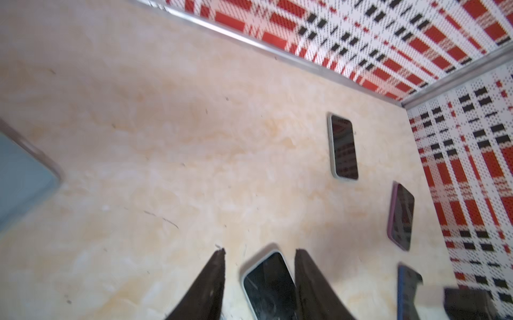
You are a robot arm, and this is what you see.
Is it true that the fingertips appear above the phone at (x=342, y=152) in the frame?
No.
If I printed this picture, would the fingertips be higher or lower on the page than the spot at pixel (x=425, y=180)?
In the picture, the fingertips appear lower than the spot at pixel (x=425, y=180).
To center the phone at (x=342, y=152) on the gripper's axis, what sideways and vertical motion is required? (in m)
Shift 0.192 meters right and 0.087 meters down.
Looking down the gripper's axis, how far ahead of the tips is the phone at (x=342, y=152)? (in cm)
31.1 centimeters more.
